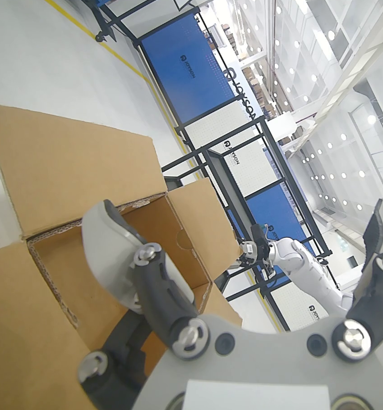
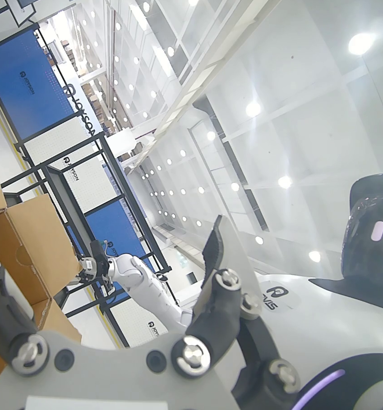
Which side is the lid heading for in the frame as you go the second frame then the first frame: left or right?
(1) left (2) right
2
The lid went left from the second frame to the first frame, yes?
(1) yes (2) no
2
